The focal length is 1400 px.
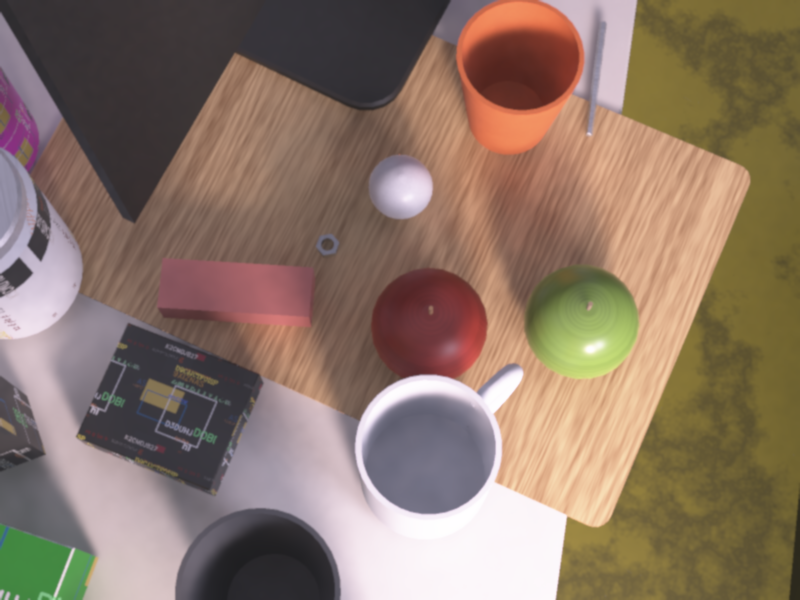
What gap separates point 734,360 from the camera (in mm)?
1671

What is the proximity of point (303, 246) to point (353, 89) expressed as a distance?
4.23 inches

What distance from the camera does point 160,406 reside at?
0.826m

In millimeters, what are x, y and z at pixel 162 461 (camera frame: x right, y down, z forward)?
(-139, 94, 817)

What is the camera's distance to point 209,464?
2.680ft

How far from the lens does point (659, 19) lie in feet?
5.862

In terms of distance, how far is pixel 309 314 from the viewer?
2.771 feet

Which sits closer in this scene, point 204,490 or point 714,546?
point 204,490

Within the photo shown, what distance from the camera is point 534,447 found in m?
0.847

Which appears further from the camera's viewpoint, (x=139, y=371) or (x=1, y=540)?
(x=139, y=371)

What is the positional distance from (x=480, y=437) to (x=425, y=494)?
5.3 cm

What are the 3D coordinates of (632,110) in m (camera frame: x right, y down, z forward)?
(0.292, -0.238, 1.754)

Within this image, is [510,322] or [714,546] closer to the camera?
[510,322]

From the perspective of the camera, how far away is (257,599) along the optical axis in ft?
2.696

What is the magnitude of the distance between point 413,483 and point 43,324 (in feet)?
0.803

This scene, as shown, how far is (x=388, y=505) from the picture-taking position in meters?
0.734

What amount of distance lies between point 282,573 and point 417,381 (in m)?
0.160
